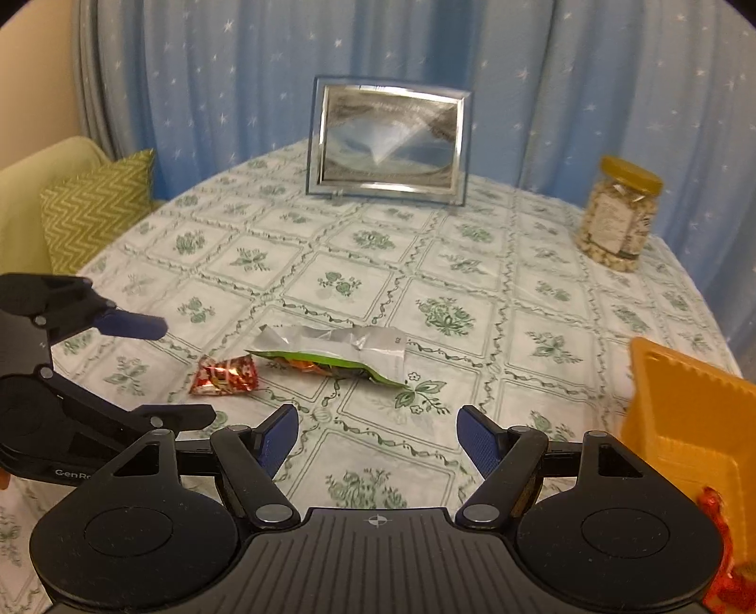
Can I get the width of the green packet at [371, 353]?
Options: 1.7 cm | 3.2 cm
3.2 cm
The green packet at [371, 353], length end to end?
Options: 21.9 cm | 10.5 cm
10.5 cm
